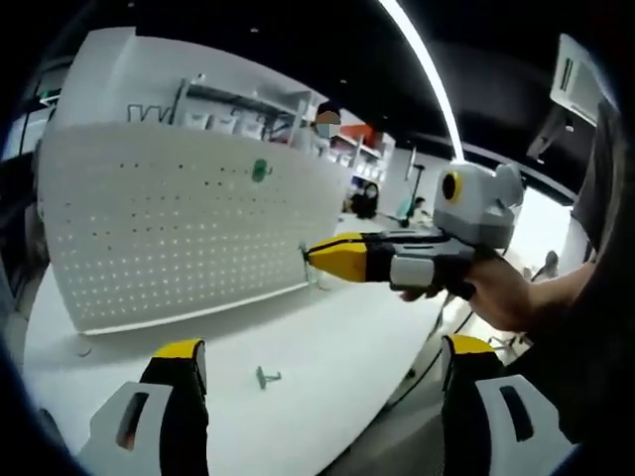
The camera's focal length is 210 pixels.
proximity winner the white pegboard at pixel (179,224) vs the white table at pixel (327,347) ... white pegboard
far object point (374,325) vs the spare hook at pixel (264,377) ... point (374,325)
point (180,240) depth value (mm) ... 311
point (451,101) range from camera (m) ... 2.35
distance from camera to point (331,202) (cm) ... 58
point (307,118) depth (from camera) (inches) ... 99
